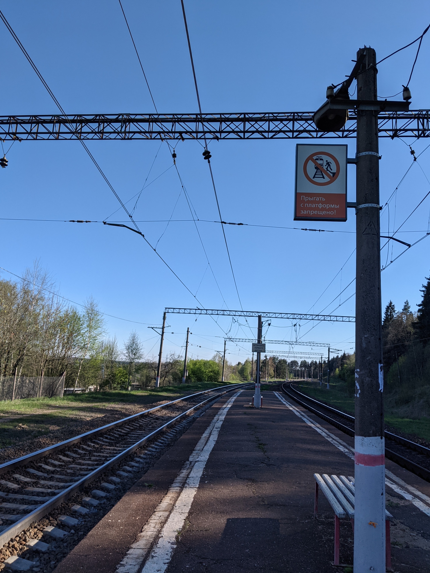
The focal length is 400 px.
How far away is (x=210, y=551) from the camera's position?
4138 millimetres

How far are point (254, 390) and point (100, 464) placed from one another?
41219mm

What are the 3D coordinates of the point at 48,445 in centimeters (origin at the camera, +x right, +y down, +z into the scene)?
(-396, 380, 958)

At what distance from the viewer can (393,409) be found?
44730 mm

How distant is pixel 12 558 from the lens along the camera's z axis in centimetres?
403

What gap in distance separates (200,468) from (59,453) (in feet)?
10.9

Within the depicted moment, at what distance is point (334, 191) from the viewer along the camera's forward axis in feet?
15.8

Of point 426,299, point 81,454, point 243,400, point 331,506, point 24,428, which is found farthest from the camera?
point 426,299

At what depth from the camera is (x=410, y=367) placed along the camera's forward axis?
56305 millimetres

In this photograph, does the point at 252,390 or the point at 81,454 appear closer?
the point at 81,454

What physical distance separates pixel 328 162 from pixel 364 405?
2.90m

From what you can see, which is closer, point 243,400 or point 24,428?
point 24,428

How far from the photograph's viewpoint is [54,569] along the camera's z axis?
3.85 m

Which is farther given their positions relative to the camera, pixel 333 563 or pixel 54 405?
pixel 54 405

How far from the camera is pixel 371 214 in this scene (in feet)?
13.2

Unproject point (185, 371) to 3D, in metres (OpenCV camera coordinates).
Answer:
(-3.89, 11.22, 53.12)

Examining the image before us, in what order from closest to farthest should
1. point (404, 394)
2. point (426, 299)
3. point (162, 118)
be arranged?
1. point (162, 118)
2. point (404, 394)
3. point (426, 299)

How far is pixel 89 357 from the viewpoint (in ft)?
141

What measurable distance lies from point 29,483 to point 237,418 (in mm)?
9876

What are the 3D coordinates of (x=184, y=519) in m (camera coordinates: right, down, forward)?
(-0.37, 2.89, 4.99)

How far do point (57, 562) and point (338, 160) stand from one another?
5.39m

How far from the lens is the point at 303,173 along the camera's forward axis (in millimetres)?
5012

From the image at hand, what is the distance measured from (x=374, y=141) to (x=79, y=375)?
45.6m
